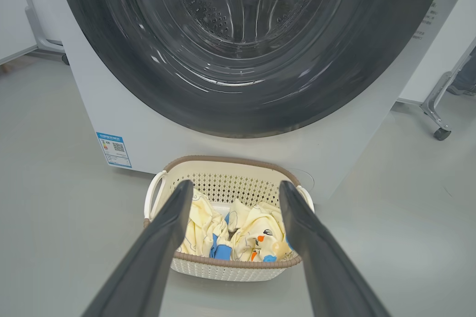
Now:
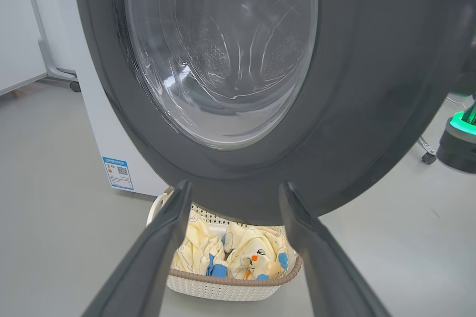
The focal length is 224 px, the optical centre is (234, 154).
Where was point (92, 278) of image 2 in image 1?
[91, 258]
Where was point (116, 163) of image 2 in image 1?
[111, 139]
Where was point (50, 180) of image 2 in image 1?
[45, 158]
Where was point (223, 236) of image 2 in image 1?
[227, 215]
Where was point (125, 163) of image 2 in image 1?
[120, 139]
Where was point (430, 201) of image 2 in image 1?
[441, 179]
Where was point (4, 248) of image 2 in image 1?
out of view
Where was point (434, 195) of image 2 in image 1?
[445, 173]
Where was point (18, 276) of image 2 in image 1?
[14, 257]
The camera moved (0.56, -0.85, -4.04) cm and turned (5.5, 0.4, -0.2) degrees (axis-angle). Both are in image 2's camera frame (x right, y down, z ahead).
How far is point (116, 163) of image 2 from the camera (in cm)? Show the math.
Match in image 1: (111, 139)
Lens distortion: small
Corrected for the turn = (111, 139) rotated by (-5.5, -0.4, 0.2) degrees = (109, 160)
Parallax in x = 109 − 116 = -7 px, too small to triangulate
Estimated depth ≈ 56.0 cm
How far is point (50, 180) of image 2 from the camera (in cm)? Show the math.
Match in image 1: (45, 158)
Lens distortion: too large to triangulate
Estimated depth ≈ 65.1 cm
